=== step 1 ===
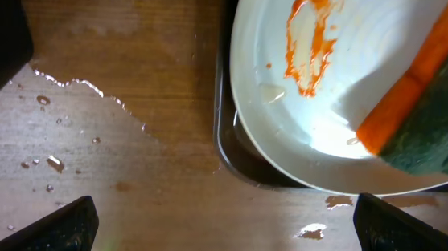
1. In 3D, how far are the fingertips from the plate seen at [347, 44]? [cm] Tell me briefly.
Roughly 10.6 cm.
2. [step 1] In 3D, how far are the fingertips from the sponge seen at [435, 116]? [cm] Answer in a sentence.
The sponge seen at [435, 116] is 11.5 cm away.
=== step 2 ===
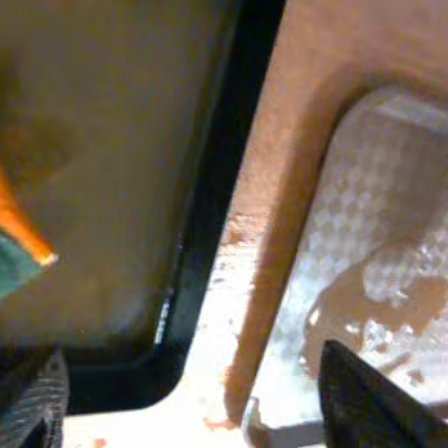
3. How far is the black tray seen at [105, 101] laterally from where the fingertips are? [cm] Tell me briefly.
Best guess: 4.7 cm to the left.
